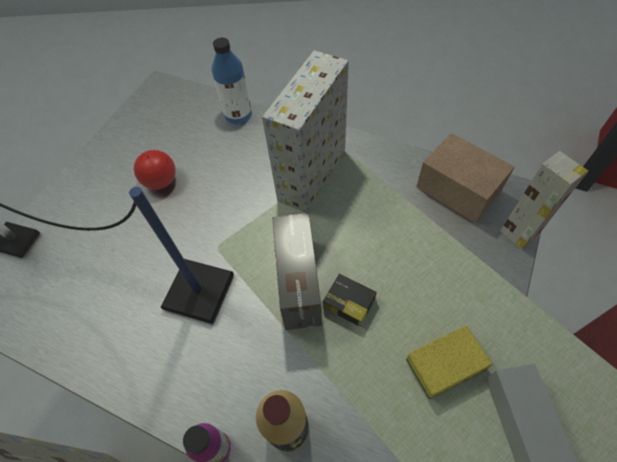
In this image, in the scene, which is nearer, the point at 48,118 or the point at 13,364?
the point at 13,364

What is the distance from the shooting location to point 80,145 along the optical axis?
221.6 centimetres

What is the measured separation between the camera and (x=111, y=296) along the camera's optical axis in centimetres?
73.8

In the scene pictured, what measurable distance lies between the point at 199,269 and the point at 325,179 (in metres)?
0.284

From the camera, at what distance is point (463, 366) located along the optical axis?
0.623 meters

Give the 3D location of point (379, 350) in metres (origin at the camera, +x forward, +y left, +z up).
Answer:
(0.670, -0.108, -0.183)

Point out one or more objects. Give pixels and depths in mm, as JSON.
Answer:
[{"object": "box", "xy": [463, 176], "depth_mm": 746}, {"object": "bottle", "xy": [282, 420], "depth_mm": 478}, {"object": "sponge", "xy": [448, 361], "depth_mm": 628}]

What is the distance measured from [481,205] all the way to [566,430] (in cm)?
35.1

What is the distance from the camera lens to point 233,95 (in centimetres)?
87.0

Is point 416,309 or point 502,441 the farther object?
point 416,309

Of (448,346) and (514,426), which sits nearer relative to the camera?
(514,426)

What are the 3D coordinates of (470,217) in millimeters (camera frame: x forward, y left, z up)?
(781, -287, 24)

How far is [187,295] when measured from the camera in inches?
28.22

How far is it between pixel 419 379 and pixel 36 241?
706 mm

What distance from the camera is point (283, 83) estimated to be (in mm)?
2392

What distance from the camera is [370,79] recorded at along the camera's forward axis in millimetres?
2376

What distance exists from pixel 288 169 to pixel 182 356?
0.340 metres

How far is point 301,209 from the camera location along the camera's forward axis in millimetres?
807
